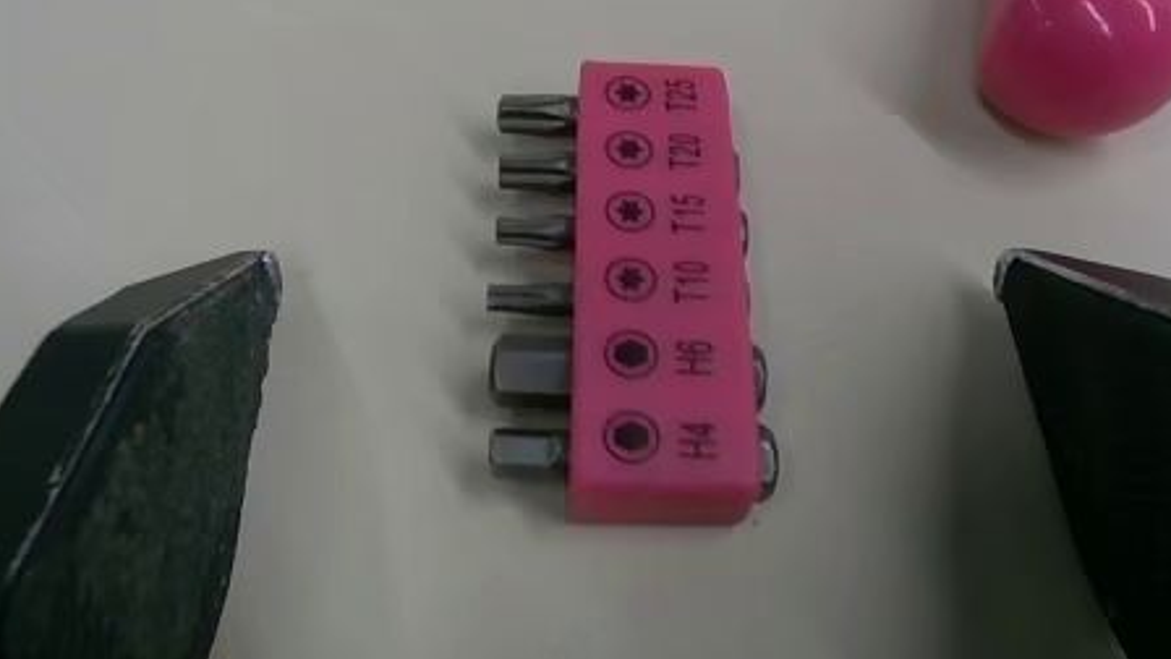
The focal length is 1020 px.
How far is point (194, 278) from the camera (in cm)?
8.6
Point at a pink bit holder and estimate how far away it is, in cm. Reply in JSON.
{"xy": [662, 302], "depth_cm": 9.2}
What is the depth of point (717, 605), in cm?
8.7
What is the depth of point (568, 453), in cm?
8.9
